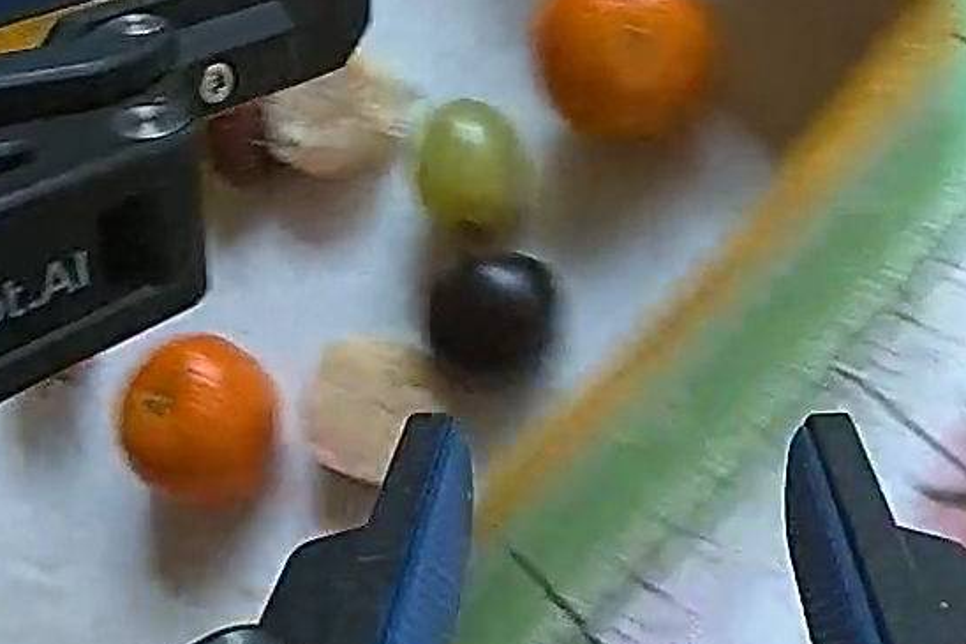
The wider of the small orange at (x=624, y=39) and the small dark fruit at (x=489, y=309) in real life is the small orange.
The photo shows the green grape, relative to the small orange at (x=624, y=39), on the left.
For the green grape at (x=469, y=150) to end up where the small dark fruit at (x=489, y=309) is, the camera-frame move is 0.6 cm right, 3.0 cm down and 1.6 cm back.
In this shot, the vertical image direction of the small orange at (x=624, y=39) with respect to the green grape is up.
